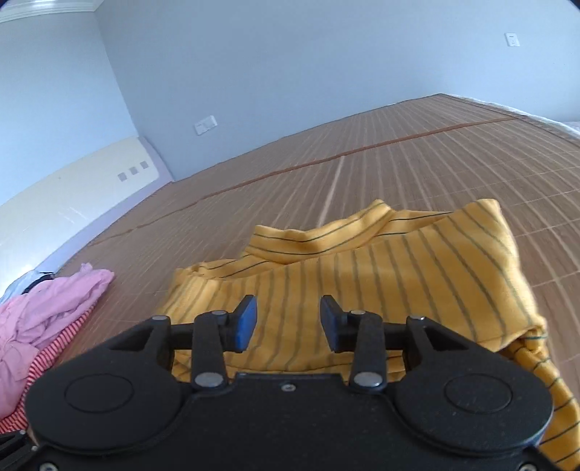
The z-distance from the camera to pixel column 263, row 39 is 1.276 m.
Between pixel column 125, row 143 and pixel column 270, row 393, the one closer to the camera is pixel column 270, row 393.
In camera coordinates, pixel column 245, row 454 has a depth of 0.040 m.
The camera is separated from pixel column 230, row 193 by 0.722 m.
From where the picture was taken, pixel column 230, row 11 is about 1.202 m away.
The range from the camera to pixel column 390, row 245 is 0.215 m.
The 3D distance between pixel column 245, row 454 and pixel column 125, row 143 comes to 2.126 m.
